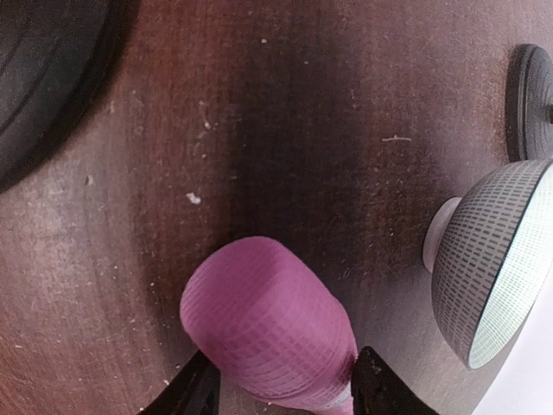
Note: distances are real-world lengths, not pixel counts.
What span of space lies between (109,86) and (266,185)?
61 millimetres

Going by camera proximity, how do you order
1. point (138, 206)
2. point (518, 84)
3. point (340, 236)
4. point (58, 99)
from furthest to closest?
point (518, 84), point (340, 236), point (138, 206), point (58, 99)

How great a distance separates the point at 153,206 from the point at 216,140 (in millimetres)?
29

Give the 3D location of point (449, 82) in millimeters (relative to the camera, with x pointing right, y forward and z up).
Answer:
(87, 125, 64)

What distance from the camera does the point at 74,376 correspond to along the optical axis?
88mm

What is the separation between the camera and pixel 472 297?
90 millimetres

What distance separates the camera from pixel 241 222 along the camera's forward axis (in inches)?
3.97

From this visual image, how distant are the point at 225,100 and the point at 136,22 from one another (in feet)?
0.127

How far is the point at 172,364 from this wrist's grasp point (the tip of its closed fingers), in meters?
0.051

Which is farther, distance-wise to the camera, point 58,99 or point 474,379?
point 474,379

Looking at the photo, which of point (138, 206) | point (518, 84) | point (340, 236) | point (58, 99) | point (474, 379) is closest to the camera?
point (58, 99)

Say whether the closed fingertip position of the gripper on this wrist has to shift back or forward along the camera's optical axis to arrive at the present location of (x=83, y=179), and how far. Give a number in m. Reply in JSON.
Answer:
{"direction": "back", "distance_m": 0.017}

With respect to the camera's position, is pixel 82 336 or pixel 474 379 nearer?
pixel 82 336

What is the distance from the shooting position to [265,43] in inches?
3.40

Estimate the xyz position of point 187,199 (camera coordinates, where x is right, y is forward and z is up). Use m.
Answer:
(-0.030, 0.091, 0.002)

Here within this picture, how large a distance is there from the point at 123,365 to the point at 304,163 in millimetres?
109

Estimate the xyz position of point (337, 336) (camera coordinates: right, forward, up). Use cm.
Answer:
(1.8, 8.5, -4.1)

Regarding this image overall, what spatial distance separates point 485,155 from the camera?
15.6 centimetres

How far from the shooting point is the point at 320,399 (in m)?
0.082

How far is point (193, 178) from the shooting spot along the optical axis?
0.090m

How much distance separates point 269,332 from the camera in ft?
0.235

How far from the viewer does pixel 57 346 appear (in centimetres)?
8.2

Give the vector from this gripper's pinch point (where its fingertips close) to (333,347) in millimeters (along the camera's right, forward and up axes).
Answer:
(14, -11, 11)

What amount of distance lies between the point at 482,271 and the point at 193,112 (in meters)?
0.113

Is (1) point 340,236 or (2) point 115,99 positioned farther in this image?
(1) point 340,236

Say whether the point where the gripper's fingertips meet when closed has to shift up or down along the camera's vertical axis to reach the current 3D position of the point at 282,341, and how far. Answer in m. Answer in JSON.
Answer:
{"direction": "up", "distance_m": 0.018}
